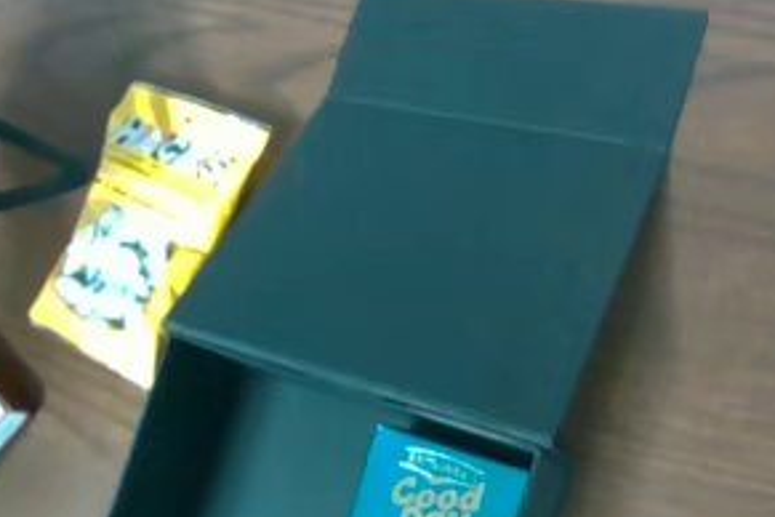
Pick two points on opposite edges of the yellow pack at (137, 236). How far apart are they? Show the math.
True size ≈ 16.5 cm
Opposite edges: (83, 349), (202, 101)
Apparent size = √((202 − 83)² + (349 − 101)²) = 275 px
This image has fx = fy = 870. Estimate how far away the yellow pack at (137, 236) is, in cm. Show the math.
Distance from the camera = focal length × true size / apparent size = 870 × 16.5 / 275 = 52.2 cm
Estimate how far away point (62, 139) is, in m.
0.588
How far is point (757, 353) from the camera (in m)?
0.404
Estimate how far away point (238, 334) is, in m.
0.416
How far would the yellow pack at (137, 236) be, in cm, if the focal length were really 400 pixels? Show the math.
Distance from the camera = focal length × true size / apparent size = 400 × 16.5 / 275 = 24.0 cm
